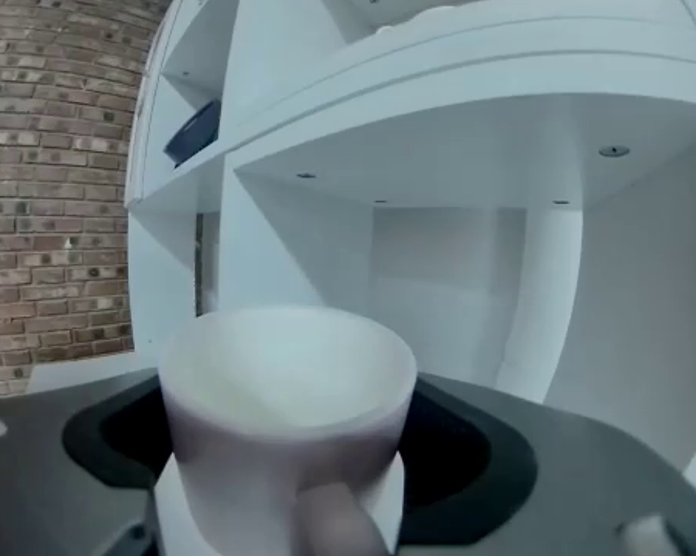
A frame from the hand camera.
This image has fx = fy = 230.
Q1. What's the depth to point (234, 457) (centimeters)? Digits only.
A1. 4.8

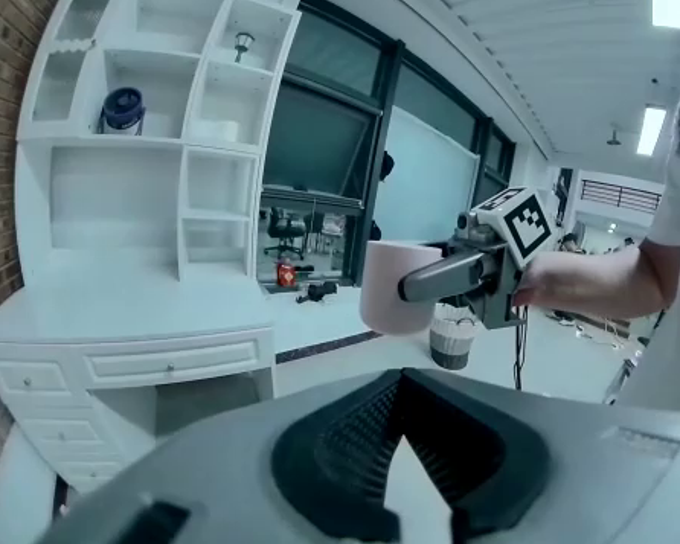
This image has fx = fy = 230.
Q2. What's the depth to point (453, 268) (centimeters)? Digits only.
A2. 19.2

